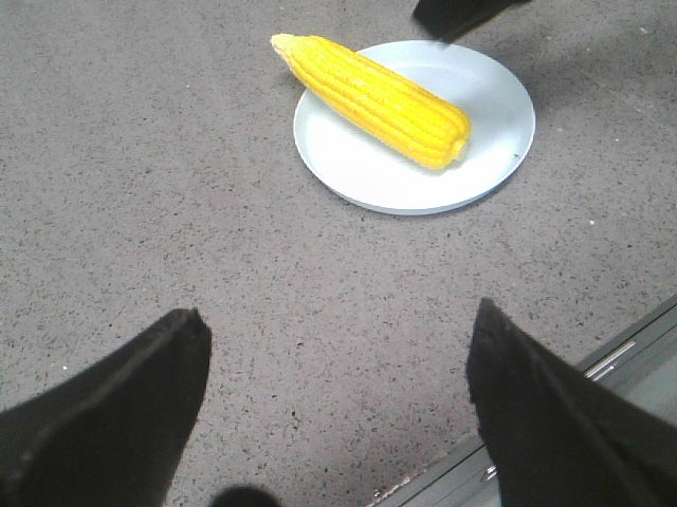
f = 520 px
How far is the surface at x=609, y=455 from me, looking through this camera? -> 6.9 cm
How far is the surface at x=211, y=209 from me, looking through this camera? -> 39.3 cm
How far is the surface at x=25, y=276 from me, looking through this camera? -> 37.3 cm
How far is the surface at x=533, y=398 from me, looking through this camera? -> 8.8 cm
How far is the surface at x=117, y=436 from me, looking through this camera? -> 8.0 cm
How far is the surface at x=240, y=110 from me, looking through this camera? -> 45.4 cm
